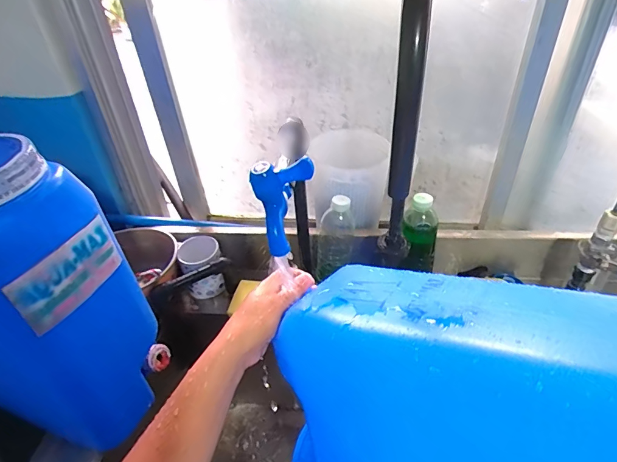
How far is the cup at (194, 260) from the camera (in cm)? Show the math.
Endpoints: (201, 235), (201, 299)
True span ≈ 12.9 cm
Apparent span = 299 - 235 = 64 px
Focal length ≈ 400 px
Depth = focal length * true span / apparent span = 400 * 12.9 / 64 = 80.6 cm
